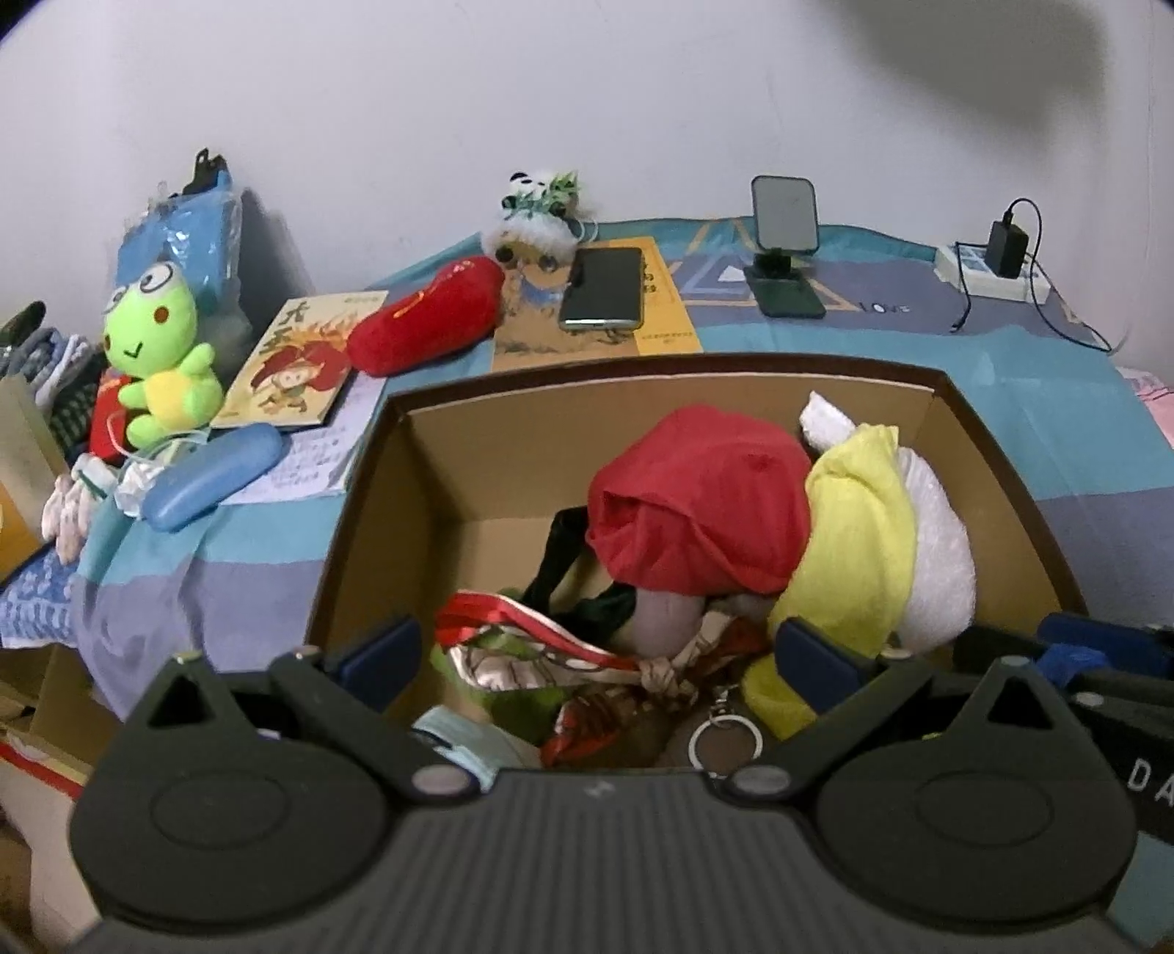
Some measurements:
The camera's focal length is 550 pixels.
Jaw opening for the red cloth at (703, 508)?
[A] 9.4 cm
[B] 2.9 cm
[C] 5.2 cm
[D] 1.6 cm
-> [A]
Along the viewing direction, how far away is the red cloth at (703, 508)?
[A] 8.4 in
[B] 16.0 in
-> [A]
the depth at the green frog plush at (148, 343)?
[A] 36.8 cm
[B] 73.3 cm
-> [A]
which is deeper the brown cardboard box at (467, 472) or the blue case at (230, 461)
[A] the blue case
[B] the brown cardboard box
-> [A]
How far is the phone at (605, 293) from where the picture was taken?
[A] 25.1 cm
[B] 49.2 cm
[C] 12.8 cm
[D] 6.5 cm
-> [B]
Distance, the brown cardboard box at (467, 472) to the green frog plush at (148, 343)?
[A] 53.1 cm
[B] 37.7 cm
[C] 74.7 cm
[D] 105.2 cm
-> [B]
